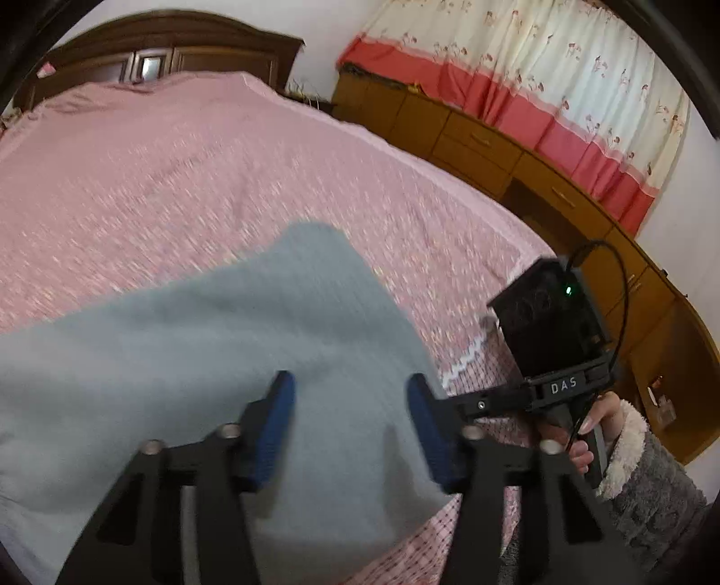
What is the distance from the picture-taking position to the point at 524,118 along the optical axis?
49.01 inches

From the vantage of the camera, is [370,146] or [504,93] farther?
[504,93]

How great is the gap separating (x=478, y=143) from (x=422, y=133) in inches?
16.51

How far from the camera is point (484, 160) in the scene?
1.433 metres

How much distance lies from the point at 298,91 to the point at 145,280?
2437 millimetres

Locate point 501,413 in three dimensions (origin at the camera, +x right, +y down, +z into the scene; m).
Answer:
(0.103, 0.072, 0.158)

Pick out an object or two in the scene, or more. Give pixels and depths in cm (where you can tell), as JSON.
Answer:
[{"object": "fluffy sleeve", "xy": [644, 473]}, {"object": "dark headboard", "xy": [158, 54]}, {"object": "pink flowered bedspread", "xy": [180, 180], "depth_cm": 32.7}]

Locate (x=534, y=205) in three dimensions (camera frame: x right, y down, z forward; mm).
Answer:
(1153, -626, 1374)

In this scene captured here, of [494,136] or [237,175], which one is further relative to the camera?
[494,136]

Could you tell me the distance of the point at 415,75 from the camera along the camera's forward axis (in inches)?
62.15

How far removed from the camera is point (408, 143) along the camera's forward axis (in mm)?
1744

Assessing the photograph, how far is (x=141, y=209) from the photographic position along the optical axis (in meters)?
0.262

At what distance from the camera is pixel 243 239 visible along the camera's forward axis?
0.926ft

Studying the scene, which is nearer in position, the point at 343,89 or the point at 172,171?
the point at 172,171

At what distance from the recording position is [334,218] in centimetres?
36.8

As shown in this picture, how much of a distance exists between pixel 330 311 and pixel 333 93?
264.5cm

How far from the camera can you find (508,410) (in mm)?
155

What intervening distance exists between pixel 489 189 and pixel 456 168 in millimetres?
268
